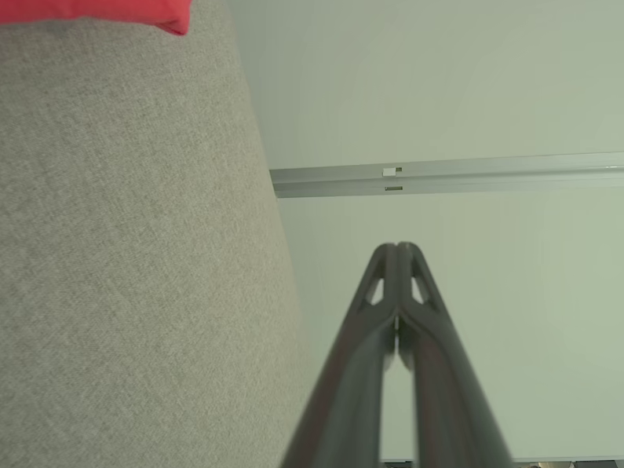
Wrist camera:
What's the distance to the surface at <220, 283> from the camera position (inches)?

Estimated at 11.8 in.

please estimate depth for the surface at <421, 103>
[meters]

The camera is 0.625 m from the surface at <421, 103>.

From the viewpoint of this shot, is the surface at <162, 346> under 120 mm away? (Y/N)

N

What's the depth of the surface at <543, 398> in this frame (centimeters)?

Approximately 89.3 cm.

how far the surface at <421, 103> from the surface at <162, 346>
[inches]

Approximately 21.7 in.

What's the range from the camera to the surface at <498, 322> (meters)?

About 0.811 m from the camera.

